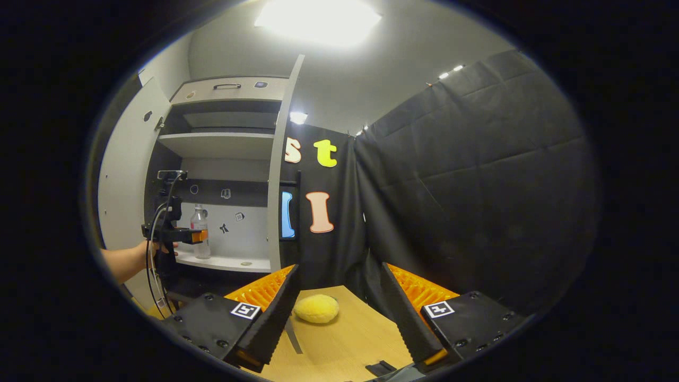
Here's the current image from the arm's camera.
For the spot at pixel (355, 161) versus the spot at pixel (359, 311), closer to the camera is the spot at pixel (359, 311).
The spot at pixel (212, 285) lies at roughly 51.0 centimetres from the camera.
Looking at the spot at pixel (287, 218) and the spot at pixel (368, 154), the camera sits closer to the spot at pixel (287, 218).
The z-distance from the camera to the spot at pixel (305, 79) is 160.3 centimetres.
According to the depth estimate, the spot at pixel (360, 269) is 111.0 centimetres from the camera.
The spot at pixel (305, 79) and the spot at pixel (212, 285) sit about 237.0 centimetres from each other.
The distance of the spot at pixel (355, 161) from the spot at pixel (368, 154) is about 13.9 centimetres.
